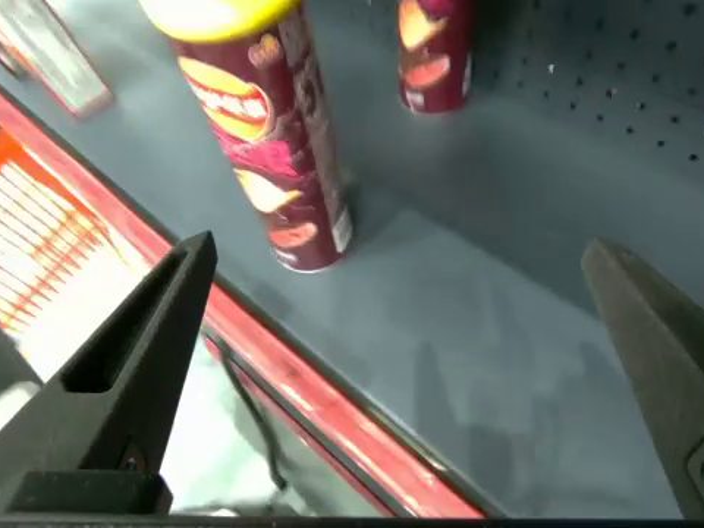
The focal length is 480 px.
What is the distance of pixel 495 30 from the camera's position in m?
0.431

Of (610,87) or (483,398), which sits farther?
(610,87)

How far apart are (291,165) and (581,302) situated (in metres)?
0.227

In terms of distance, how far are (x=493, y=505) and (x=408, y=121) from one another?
33.5cm

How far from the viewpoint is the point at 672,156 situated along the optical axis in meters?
0.380

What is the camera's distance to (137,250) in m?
0.448

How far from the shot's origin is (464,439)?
12.07 inches

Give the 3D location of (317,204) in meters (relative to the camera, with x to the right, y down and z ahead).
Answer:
(-0.024, -0.041, 0.332)

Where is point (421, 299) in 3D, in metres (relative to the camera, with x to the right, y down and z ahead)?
(0.053, 0.027, 0.363)

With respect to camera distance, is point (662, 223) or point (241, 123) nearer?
point (241, 123)

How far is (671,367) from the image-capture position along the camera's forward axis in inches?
3.32

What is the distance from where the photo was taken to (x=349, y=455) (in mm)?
337

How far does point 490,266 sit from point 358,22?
321 mm

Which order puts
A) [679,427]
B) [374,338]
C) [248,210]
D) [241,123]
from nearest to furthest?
[679,427] < [241,123] < [374,338] < [248,210]

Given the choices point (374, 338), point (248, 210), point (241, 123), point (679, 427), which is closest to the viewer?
point (679, 427)

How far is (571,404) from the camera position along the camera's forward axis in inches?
12.12

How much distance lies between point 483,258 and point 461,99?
0.583ft

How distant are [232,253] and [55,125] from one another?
28.2 centimetres

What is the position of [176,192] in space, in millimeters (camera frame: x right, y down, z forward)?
(-160, -65, 445)

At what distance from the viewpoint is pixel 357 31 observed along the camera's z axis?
0.528 metres

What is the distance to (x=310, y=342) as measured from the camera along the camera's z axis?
357 mm

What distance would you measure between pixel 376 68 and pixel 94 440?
1.634ft

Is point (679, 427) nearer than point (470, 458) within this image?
Yes
